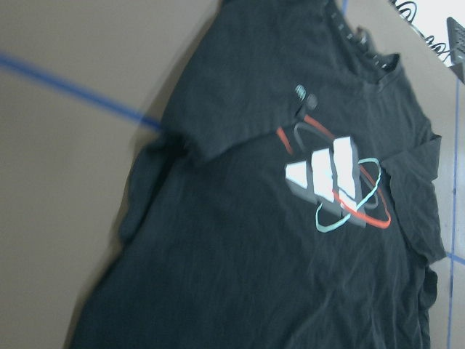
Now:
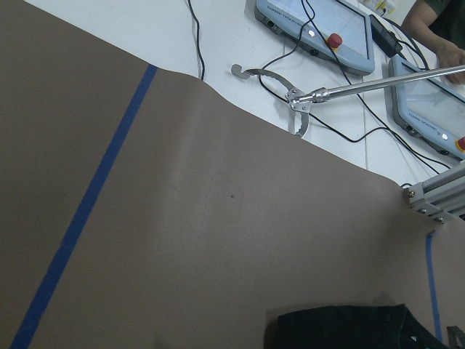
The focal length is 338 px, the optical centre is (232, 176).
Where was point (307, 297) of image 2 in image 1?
out of view
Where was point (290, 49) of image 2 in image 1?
out of view
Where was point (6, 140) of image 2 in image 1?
out of view
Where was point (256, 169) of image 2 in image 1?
out of view
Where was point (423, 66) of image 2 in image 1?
out of view
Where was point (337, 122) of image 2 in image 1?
out of view
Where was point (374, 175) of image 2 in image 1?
out of view
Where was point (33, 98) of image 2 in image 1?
out of view
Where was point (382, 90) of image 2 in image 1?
out of view
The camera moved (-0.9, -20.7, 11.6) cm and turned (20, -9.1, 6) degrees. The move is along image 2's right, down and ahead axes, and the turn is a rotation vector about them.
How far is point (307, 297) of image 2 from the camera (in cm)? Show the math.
Match in image 1: out of view, so can't triangulate
Depth by eye ≈ 32.6 cm
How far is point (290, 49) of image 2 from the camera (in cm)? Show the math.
Match in image 1: out of view, so can't triangulate
Depth by eye ≈ 68.7 cm
